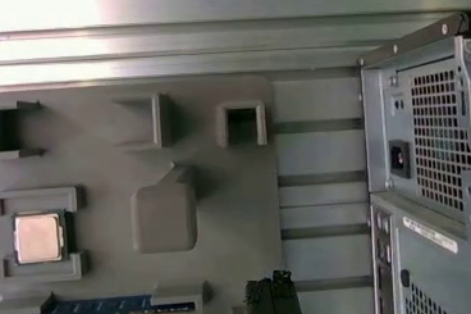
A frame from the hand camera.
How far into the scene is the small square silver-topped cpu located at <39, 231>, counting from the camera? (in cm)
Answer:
35.3
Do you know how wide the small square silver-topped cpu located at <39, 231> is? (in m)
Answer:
0.034
